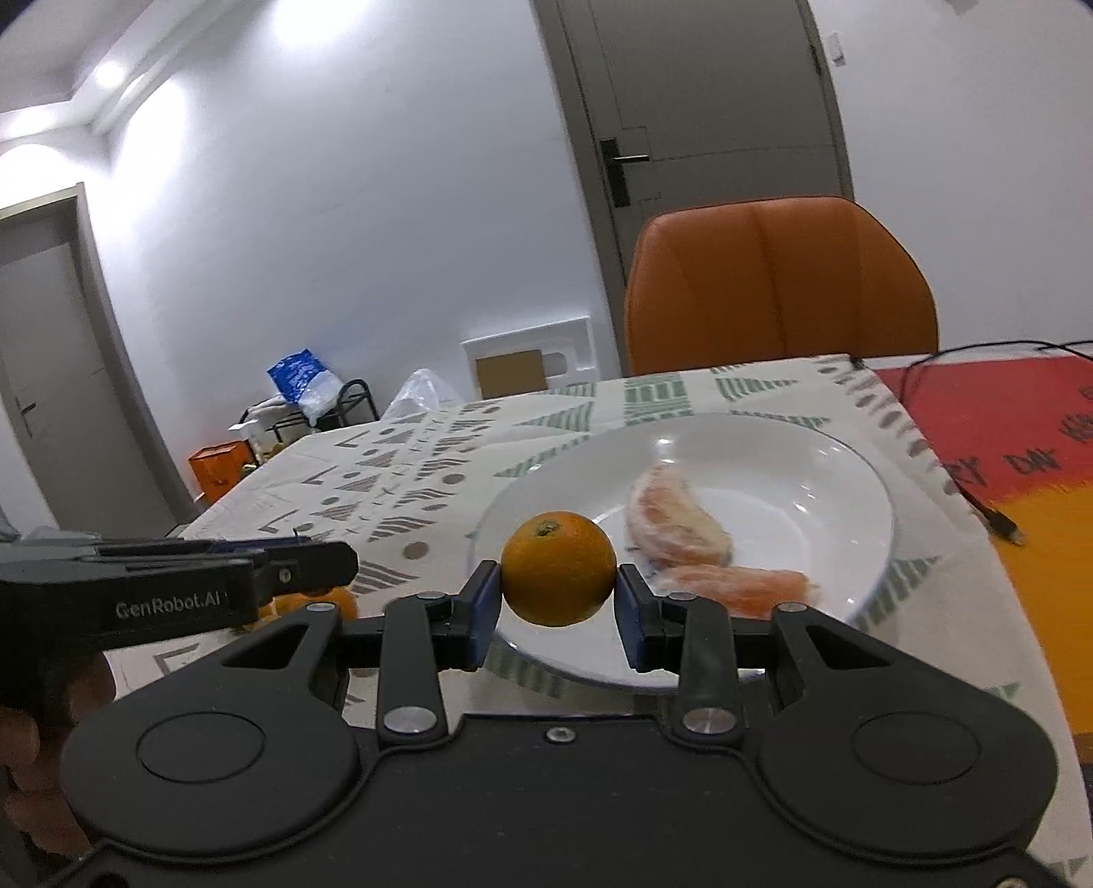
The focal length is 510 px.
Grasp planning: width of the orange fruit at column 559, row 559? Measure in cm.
3.0cm

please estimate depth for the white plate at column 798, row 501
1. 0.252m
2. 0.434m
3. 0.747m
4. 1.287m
1

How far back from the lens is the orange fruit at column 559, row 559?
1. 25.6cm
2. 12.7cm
2

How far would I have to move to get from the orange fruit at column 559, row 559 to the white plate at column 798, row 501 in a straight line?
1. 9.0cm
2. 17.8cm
2

